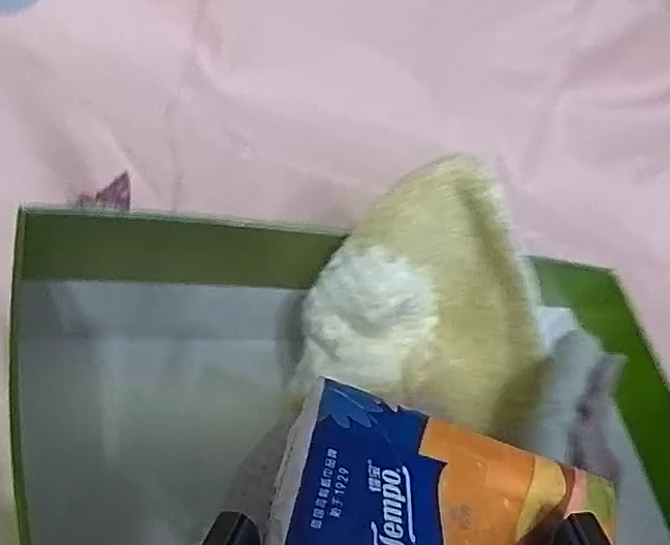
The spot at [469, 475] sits 4.4 in from the camera.
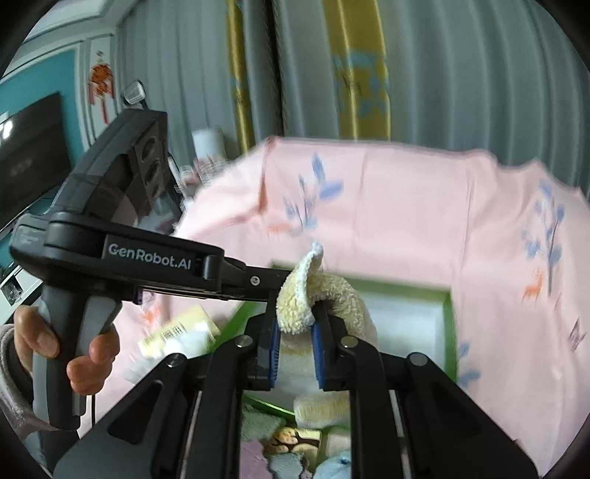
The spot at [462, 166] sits 14.5 in from the camera.
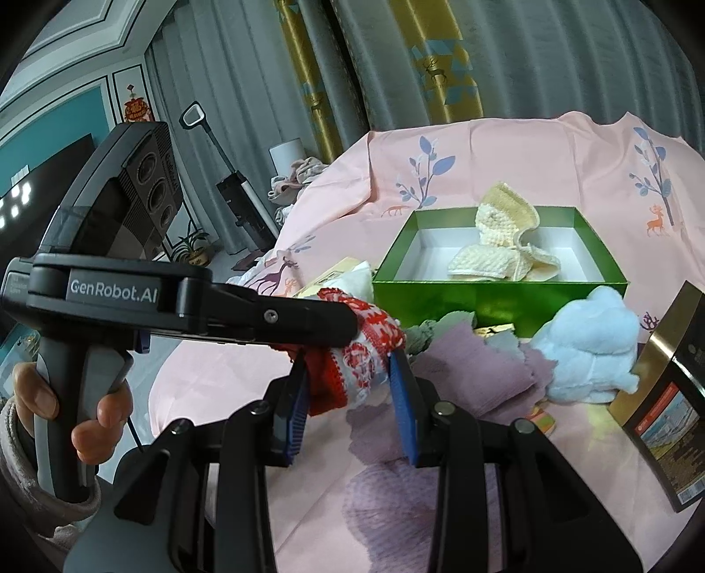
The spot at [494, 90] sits 26.3 in from the camera.
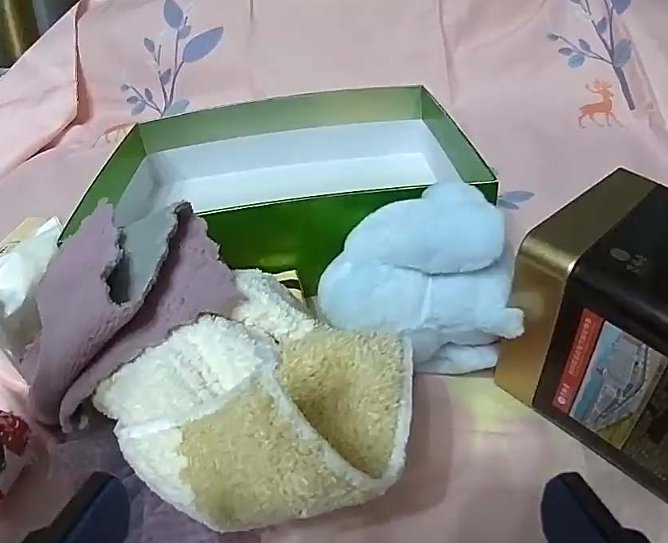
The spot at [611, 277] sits 6.4 in from the camera.
